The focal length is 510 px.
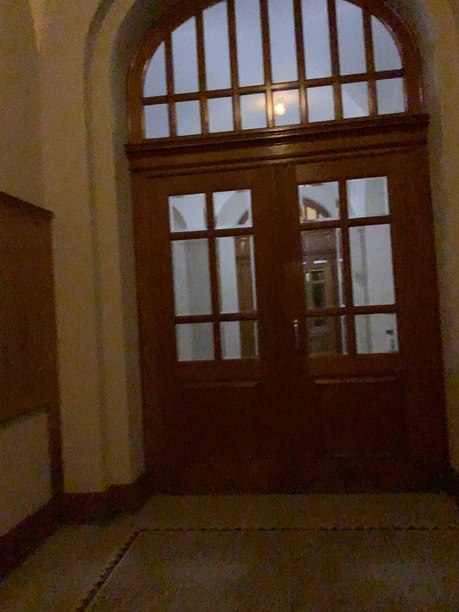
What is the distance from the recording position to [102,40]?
3840 mm

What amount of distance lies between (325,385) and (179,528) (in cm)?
151

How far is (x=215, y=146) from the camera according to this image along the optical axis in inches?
162

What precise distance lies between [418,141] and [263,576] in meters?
3.20

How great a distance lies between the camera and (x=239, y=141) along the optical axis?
161 inches

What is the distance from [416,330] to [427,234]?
73 centimetres

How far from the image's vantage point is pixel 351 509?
3615 mm

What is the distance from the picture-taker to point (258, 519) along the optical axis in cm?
353

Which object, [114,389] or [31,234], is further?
[114,389]

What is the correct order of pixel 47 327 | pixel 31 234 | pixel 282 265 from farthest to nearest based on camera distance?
pixel 282 265 → pixel 47 327 → pixel 31 234

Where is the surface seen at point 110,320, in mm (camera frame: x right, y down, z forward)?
(-898, 159, 3854)

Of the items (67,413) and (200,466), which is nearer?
(67,413)

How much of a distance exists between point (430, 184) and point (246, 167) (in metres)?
1.42

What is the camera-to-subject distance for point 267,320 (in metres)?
4.05

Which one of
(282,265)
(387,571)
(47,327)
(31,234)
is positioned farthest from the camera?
(282,265)

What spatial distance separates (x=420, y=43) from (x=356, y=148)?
827 mm

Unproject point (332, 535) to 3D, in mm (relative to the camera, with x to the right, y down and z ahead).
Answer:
(656, 1493, 3215)

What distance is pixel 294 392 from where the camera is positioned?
13.2 ft

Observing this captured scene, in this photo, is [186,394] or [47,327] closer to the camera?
[47,327]

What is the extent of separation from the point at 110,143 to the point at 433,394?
317cm

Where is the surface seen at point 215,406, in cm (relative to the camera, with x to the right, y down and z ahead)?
(-11, 86, 410)

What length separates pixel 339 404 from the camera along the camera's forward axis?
3988mm

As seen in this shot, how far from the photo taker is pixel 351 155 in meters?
4.00
